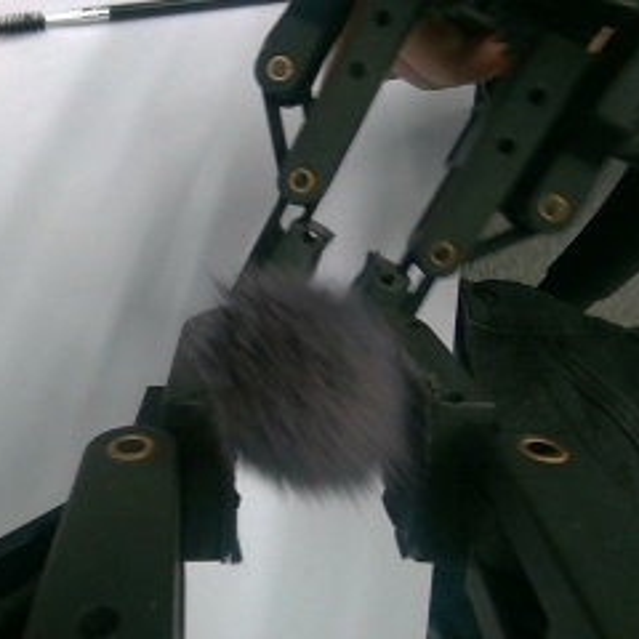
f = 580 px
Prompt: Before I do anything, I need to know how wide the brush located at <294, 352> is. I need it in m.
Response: Best guess: 0.028 metres.

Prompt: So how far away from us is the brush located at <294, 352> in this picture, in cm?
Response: The camera is 8.0 centimetres from the brush located at <294, 352>.

